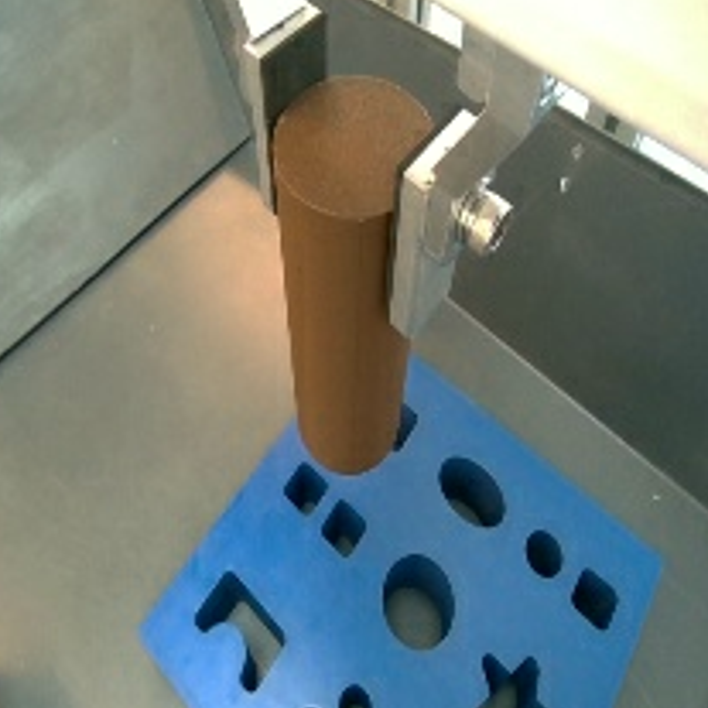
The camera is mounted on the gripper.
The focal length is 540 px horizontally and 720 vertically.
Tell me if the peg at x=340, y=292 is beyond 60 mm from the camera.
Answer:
yes
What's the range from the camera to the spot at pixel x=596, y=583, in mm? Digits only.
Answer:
335
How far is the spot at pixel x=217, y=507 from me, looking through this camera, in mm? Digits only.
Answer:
396
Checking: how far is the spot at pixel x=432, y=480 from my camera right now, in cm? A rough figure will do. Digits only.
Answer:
36
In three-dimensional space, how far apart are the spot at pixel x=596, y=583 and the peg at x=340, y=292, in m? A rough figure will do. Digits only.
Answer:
0.28
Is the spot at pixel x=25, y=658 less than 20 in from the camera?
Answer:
yes
